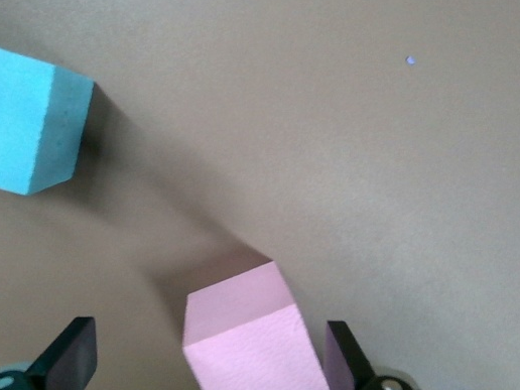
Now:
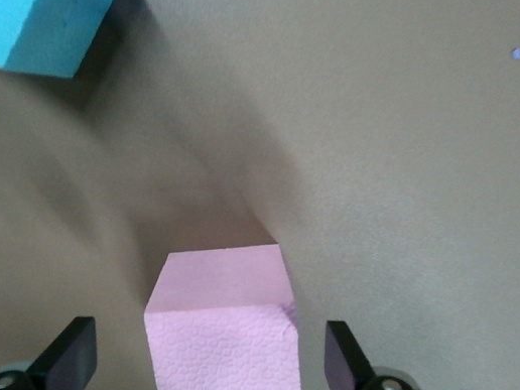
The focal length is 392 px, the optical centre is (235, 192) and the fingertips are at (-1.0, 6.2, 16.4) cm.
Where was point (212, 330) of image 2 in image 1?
[239, 344]
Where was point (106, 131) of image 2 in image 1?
[109, 210]
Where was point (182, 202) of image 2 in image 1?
[186, 248]
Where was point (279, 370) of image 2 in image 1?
[300, 361]
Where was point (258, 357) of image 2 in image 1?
[281, 355]
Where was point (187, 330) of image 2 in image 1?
[220, 350]
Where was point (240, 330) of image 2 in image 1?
[260, 338]
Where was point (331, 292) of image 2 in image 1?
[328, 287]
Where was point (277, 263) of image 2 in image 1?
[276, 276]
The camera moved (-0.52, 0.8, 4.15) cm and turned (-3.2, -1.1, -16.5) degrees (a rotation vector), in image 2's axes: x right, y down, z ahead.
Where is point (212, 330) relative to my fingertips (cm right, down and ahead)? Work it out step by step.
Match in image 1: (239, 344)
Lens distortion: small
With the camera's turn undone = (239, 344) rotated by (3.2, 1.1, 16.5) degrees = (207, 316)
Shift in y = 316 − 330 = -14 px
Pixels from centre = 316 − 192 = 124 px
Depth = (focal length × move down − pixels from centre × move ahead) ÷ shift = (392 × 0.8 − 124 × 4.15) ÷ (-14) = (313.6 − 514.6) ÷ (-14) = -201 ÷ (-14) = 14.4 cm
Right of the camera = (x − centre x) × depth ÷ focal length = (212 − 235) × 14.4 ÷ 392 = -0.8 cm
Down from the camera = (y − centre y) × depth ÷ focal length = (330 − 192) × 14.4 ÷ 392 = 5.1 cm
From the fingertips = (right, down, depth) − fingertips = (-0.8, 5.1, 14.4) − (-1.0, 6.2, 16.4) = (0.2, -1.1, -2.0) cm
Would the fingertips close on that exact spot? maybe
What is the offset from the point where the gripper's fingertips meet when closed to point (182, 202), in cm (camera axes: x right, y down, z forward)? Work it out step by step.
Match in image 1: (186, 248)
Lens distortion: small, but the shift is too small to rely on once the turn is undone
Depth ≈ 20.3 cm
Right of the camera = (x − centre x) × depth ÷ focal length = (182 − 235) × 20.3 ÷ 392 = -2.7 cm
Down from the camera = (y − centre y) × depth ÷ focal length = (202 − 192) × 20.3 ÷ 392 = 0.5 cm
From the fingertips = (right, down, depth) − fingertips = (-2.7, 0.5, 20.3) − (-1.0, 6.2, 16.4) = (-1.7, -5.7, 3.9) cm
Would the fingertips close on that exact spot? no
